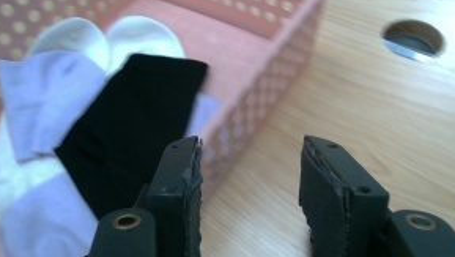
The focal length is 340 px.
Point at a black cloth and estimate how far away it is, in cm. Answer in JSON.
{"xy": [133, 122], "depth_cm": 25.6}
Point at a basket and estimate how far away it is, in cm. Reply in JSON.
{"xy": [241, 19], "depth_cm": 30.9}
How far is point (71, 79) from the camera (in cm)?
28.1
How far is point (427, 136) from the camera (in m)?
0.244
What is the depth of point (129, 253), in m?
0.061
